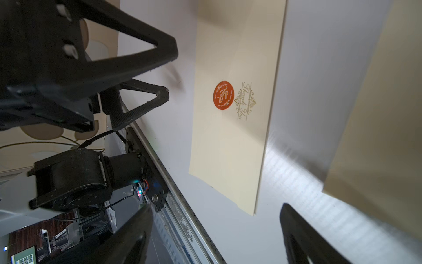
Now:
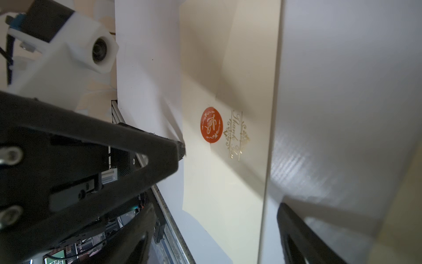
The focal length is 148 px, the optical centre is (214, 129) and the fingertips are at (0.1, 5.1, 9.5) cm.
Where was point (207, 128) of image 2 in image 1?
[219, 98]
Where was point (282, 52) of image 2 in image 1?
[283, 37]
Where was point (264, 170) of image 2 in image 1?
[266, 124]
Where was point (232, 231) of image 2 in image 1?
[236, 178]
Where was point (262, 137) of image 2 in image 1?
[266, 100]
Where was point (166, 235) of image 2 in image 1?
[168, 203]
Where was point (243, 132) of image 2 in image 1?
[251, 98]
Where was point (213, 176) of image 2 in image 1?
[222, 137]
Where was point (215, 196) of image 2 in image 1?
[223, 153]
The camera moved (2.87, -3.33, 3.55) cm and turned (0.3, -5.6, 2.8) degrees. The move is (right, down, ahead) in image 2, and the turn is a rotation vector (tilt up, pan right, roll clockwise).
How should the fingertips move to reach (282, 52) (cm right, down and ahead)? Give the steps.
Match in image 1: (283, 37)
Lens distortion: small, but non-square pixels can throw off triangulation
Depth by eye ~ 8.3 cm
Right of the camera ~ 3.8 cm
Down from the camera ~ -4.0 cm
From the fingertips = (right, down, depth) - fingertips = (3.8, -4.0, 8.3) - (0.1, 5.1, 9.5) = (3.7, -9.1, -1.2) cm
Between the fingers? no
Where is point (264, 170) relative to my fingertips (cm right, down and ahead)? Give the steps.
Match in image 1: (266, 124)
Lens distortion: small
Without the rotation = (266, 124) rotated by (-0.3, 5.6, -2.8) degrees = (283, 122)
Shift in y = 122 - 170 = -48 px
Pixels from centre = 122 - 129 = -7 px
Depth = (focal length * move down - pixels from centre * move ahead) / shift = (148 * (-3.33) - (-7) * 3.55) / (-48) = (-492.84 - (-24.85)) / (-48) = -467.99 / (-48) = 9.7 cm
Right of the camera ~ 3.3 cm
Down from the camera ~ 2.5 cm
From the fingertips = (right, down, depth) - fingertips = (3.3, 2.5, 9.7) - (0.1, 5.1, 9.5) = (3.2, -2.6, 0.2) cm
Between the fingers? no
